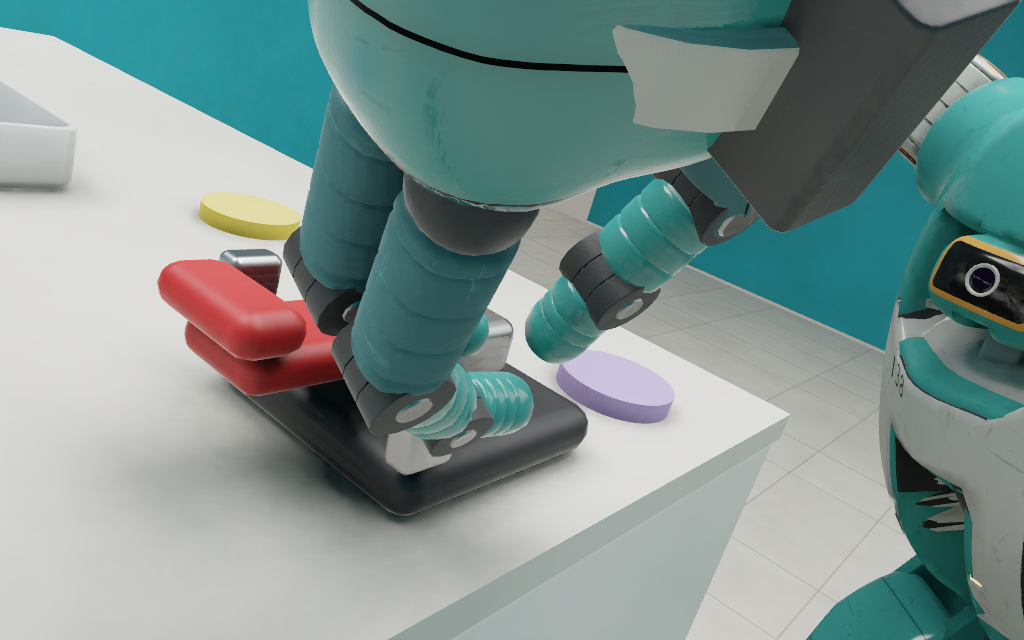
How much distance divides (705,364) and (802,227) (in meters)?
1.781

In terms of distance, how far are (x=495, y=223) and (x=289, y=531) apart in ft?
0.395

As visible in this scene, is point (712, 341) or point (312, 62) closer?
point (312, 62)

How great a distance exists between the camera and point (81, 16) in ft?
8.528

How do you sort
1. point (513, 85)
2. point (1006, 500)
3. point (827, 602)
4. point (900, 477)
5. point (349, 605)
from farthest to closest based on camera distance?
point (827, 602) > point (900, 477) > point (1006, 500) > point (349, 605) > point (513, 85)

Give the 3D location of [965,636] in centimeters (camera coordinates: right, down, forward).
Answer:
(44.4, 31.0, 78.7)

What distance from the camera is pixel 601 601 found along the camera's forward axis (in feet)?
0.886

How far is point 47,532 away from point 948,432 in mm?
617

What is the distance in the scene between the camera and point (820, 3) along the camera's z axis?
7.7cm

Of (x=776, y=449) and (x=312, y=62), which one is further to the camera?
(x=312, y=62)

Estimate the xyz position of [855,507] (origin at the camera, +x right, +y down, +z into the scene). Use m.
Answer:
(1.089, 0.594, 2.546)

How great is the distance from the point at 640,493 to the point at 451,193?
18.3cm

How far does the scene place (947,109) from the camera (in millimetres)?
738

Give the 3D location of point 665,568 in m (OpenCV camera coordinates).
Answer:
(0.060, 0.097, 0.314)

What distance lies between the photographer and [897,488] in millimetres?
729

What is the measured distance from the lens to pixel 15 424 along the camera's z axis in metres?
0.201

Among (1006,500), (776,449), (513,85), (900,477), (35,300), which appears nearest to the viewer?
(513,85)

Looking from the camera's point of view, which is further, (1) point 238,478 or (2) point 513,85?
(1) point 238,478

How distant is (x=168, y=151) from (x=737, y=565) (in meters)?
1.876

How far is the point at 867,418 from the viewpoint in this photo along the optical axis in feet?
11.121

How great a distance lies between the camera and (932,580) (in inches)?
34.32

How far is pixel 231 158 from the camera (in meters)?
0.517

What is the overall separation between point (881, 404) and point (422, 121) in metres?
0.746
